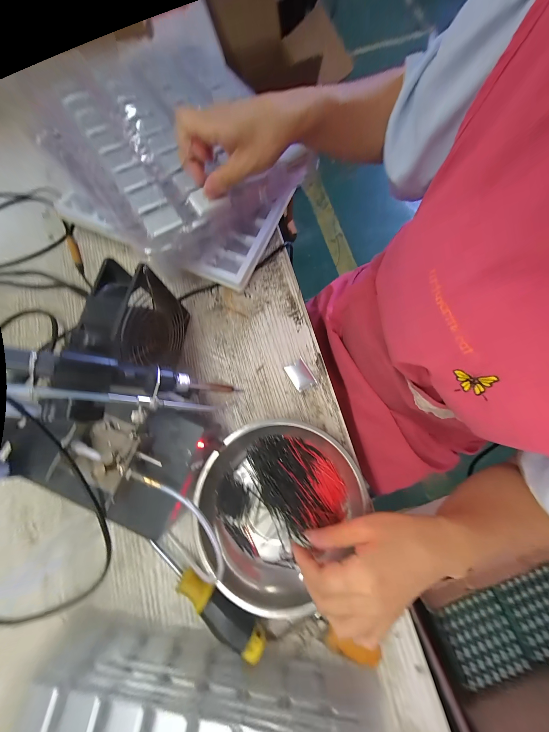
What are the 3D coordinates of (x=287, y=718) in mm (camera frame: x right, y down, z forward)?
(11, 299, 199)

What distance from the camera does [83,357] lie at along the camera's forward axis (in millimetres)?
151

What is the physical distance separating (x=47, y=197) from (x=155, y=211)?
0.277 m

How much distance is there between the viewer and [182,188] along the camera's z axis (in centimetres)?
27.6

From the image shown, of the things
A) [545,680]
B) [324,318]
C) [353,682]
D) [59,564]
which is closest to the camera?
[353,682]

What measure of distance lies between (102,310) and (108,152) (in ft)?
0.726

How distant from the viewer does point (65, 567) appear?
0.900 ft

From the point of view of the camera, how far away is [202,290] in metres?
0.348

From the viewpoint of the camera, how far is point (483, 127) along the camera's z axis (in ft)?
0.591

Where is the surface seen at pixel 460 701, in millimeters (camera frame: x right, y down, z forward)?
(447, 805, 562)

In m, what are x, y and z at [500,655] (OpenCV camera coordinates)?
(0.535, 0.685, 0.553)

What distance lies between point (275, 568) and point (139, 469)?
18.3 centimetres

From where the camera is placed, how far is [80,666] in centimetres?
21.5

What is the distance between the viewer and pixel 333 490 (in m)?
0.277

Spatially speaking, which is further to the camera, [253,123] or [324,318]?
[324,318]

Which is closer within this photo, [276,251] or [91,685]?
[91,685]

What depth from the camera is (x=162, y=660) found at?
227 millimetres

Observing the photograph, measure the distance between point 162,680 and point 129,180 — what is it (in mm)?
510

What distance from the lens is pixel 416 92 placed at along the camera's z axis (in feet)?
0.778

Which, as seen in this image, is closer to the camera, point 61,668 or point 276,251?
point 61,668

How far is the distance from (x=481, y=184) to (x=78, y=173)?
42.9 centimetres

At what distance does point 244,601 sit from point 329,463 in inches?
6.31

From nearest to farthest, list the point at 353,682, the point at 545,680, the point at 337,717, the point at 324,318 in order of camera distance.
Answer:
1. the point at 337,717
2. the point at 353,682
3. the point at 324,318
4. the point at 545,680
